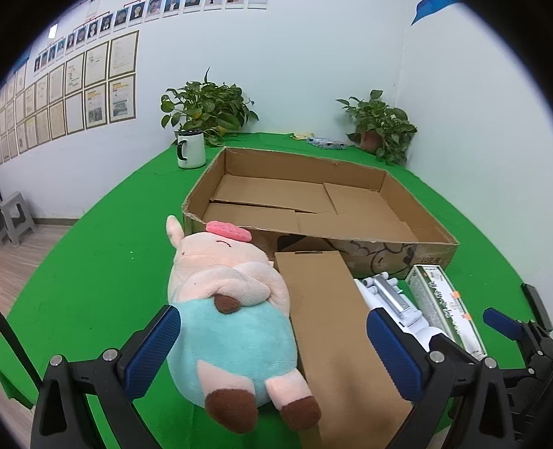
the depth at point 171,398, in centimeters? Number only.

14.7

Is the camera closer to point 385,400 than to point 158,131? Yes or no?

Yes

Depth estimate for point 187,281, please. In centimeters, please. Number only.

15.0

Answer this for the image: point 232,429 closer to the camera than point 272,278? Yes or no?

Yes

does point 140,172 exceed 100 cm in distance from the camera
Yes or no?

No

Please give distance of point 232,429 from point 140,172. In centimeters, please. Number only.

75.1

